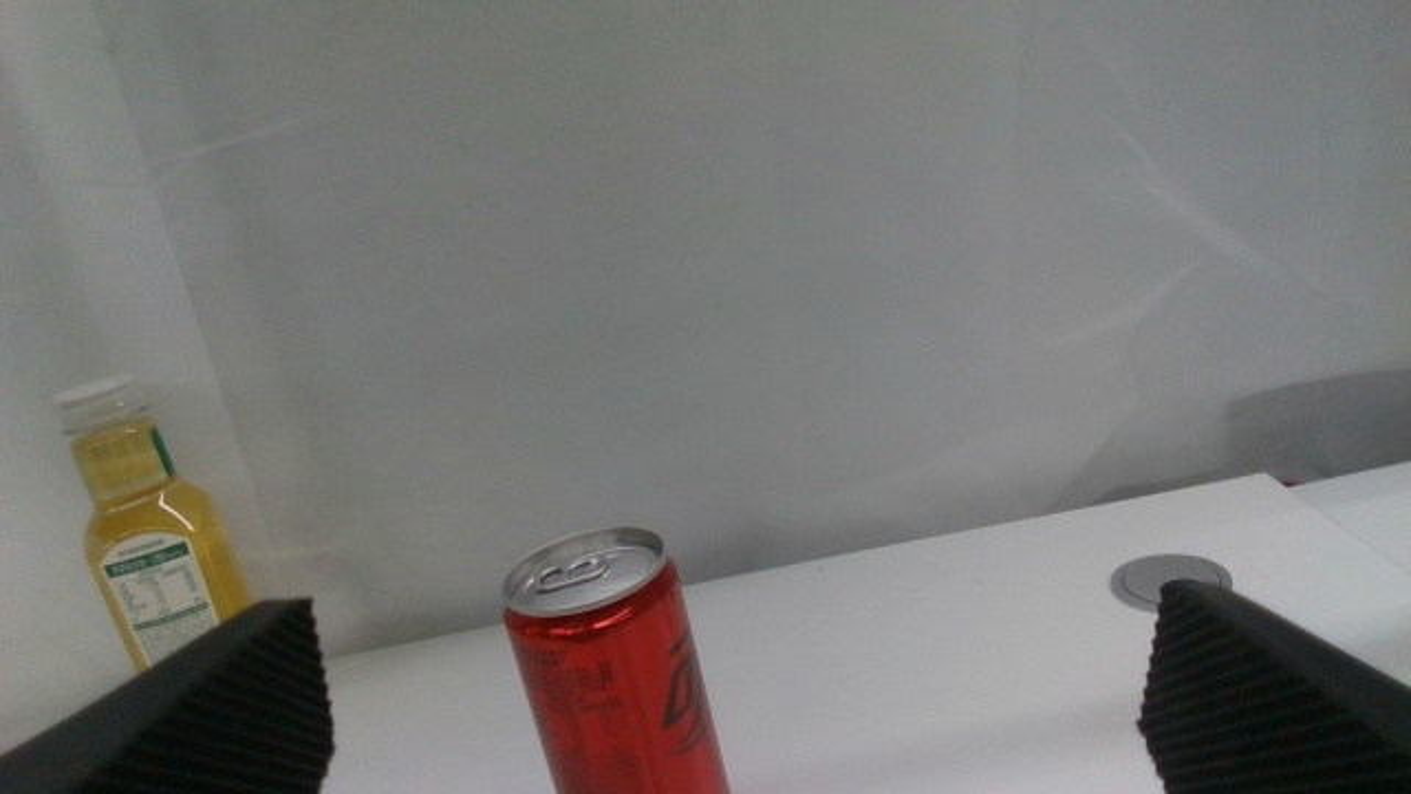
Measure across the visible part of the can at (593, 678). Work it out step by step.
True size: about 5.5 cm
Endpoints: (527, 695), (698, 652)
Size in the image = sqrt((698 - 527)^2 + (695 - 652)^2) = 176 px
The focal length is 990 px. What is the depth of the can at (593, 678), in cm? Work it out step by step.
Depth = focal length * true size / size in the image = 990 * 5.5 / 176 = 30.9 cm
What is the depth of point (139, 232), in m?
0.56
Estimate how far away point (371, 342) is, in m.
0.58
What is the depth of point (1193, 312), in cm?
61.5
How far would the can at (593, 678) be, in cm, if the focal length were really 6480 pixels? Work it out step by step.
Depth = focal length * true size / size in the image = 6480 * 5.5 / 176 = 202.5 cm
